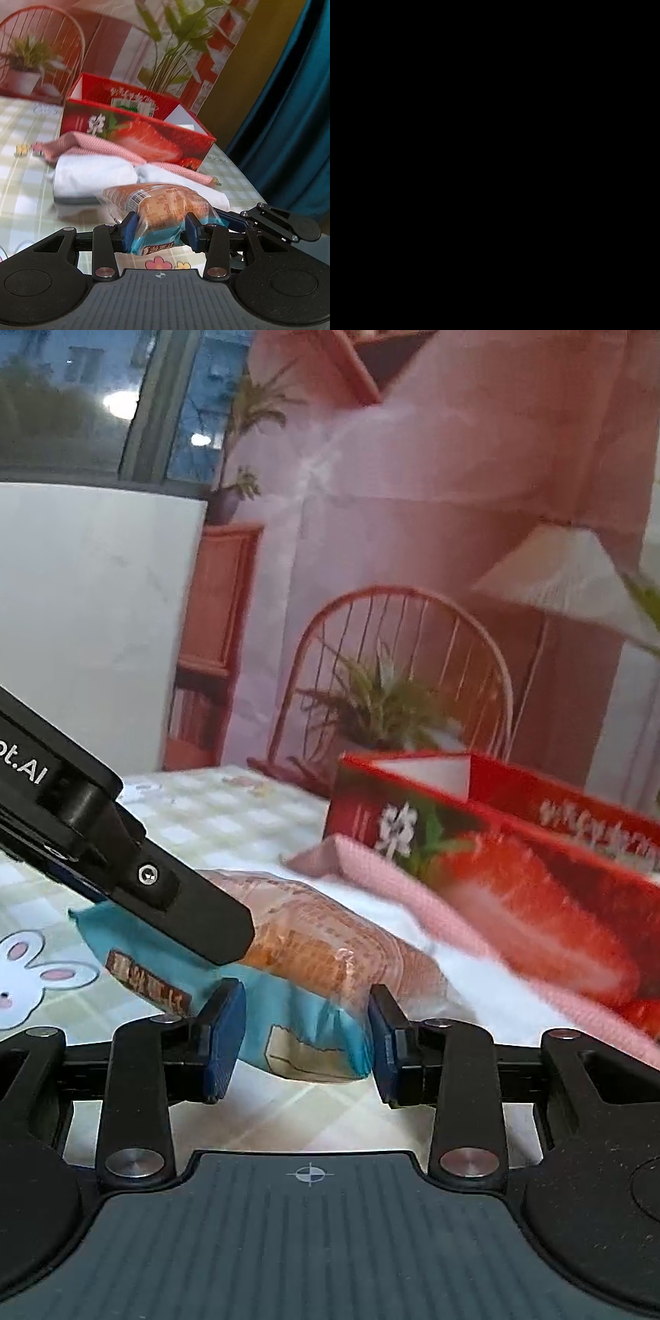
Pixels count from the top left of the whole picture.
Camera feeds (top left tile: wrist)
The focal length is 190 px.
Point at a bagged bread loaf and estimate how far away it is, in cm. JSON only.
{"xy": [164, 203], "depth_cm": 14.8}
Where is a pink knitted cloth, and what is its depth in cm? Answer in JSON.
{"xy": [93, 147], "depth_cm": 28.1}
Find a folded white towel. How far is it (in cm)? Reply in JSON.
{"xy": [93, 177], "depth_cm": 23.8}
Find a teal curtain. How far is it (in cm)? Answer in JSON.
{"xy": [304, 114], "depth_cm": 49.4}
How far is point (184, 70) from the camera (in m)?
0.642
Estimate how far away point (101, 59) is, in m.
0.549
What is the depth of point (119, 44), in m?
0.528
